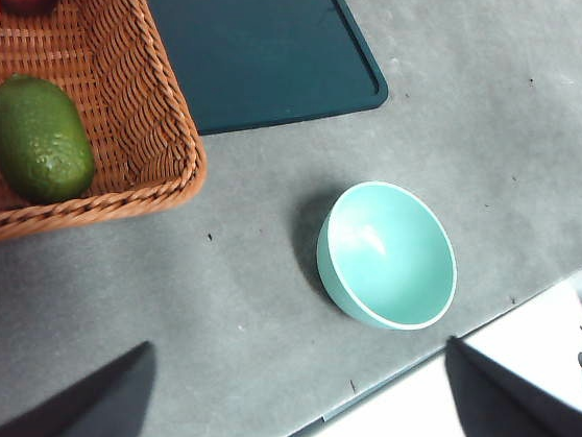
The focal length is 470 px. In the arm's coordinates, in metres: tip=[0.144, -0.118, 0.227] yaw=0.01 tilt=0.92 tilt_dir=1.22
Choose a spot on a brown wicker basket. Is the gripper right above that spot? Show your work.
Brown wicker basket: pixel (160, 102)
Where the gripper would land: (160, 432)
Offset right in the picture ≈ -0.038 m
Offset up in the picture ≈ 0.197 m
Picture right, in the arm's axes = (cos(yaw), sin(yaw)) = (cos(0.01), sin(0.01)) = (1.000, 0.010)
Picture up, in the arm's axes = (-sin(yaw), cos(yaw)) = (-0.010, 1.000)
Move = offset right · picture right + offset up · picture up = -0.038 · (1.000, 0.010) + 0.197 · (-0.010, 1.000) = (-0.040, 0.197) m
Target = tip + move = (0.144, -0.118) + (-0.040, 0.197) = (0.104, 0.079) m
Length of the move = √((-0.040)² + 0.197²) = 0.201 m
Lined up (within 0.02 m)? 0.201 ≥ 0.02, so no
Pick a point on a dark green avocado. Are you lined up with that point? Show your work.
Dark green avocado: pixel (39, 139)
Where the gripper would land: (160, 432)
Offset right in the picture ≈ -0.098 m
Offset up in the picture ≈ 0.141 m
Picture right, in the arm's axes = (cos(yaw), sin(yaw)) = (cos(0.01), sin(0.01)) = (1.000, 0.010)
Picture up, in the arm's axes = (-sin(yaw), cos(yaw)) = (-0.010, 1.000)
Move = offset right · picture right + offset up · picture up = -0.098 · (1.000, 0.010) + 0.141 · (-0.010, 1.000) = (-0.099, 0.140) m
Target = tip + move = (0.144, -0.118) + (-0.099, 0.140) = (0.045, 0.022) m
Length of the move = √((-0.099)² + 0.140²) = 0.171 m
Lined up (within 0.02 m)? 0.171 ≥ 0.02, so no
